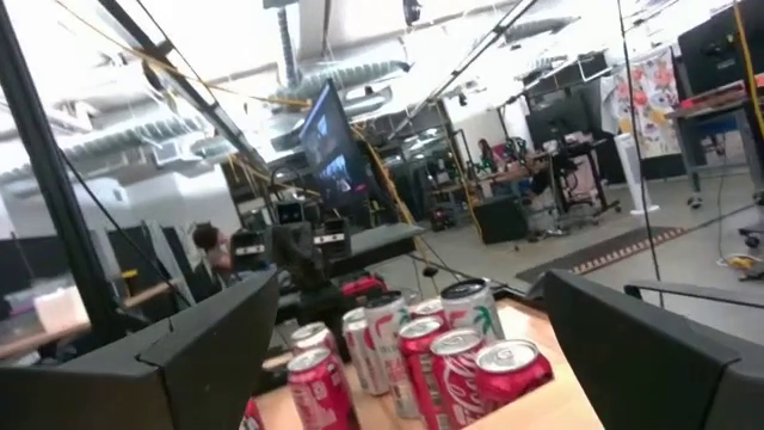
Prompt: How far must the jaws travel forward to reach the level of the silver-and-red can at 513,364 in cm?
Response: 16.0 centimeters

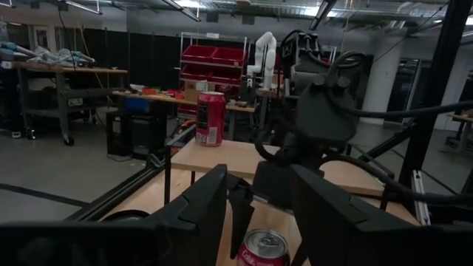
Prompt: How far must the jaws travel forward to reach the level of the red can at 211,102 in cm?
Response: 43.4 centimeters

